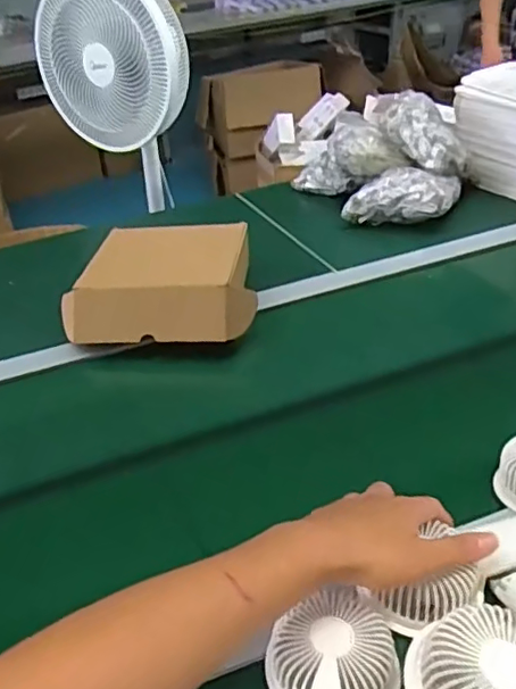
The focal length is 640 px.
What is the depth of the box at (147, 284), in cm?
86.1
